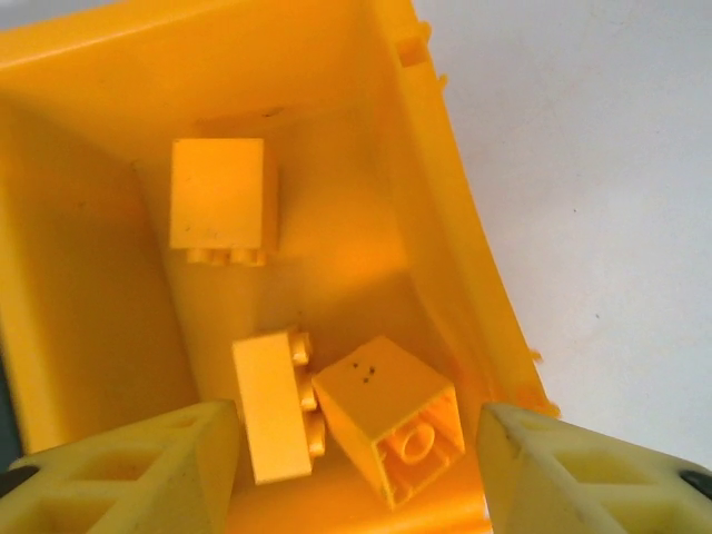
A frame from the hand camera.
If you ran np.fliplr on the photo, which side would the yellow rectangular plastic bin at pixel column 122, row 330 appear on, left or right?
right
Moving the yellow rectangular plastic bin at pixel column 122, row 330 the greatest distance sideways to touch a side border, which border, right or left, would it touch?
right
